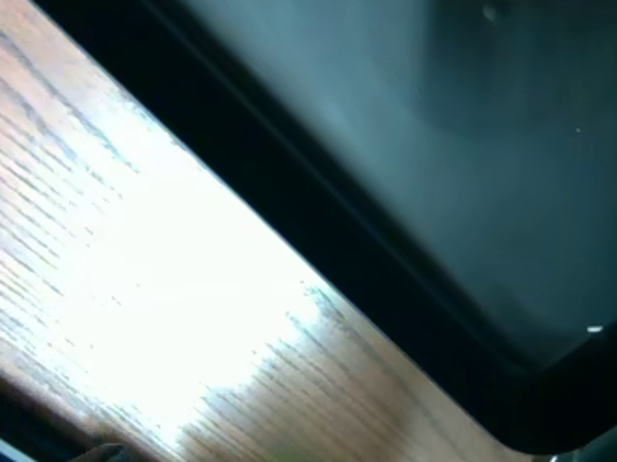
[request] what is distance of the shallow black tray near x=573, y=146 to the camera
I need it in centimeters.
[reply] 20.5 cm
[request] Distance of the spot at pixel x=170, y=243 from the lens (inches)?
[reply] 9.8 in
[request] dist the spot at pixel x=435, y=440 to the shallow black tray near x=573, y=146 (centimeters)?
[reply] 14.3 cm
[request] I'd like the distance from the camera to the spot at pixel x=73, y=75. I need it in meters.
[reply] 0.231 m
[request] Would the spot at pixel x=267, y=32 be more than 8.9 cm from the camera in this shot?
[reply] Yes
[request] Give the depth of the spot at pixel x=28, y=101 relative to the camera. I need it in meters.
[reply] 0.237 m
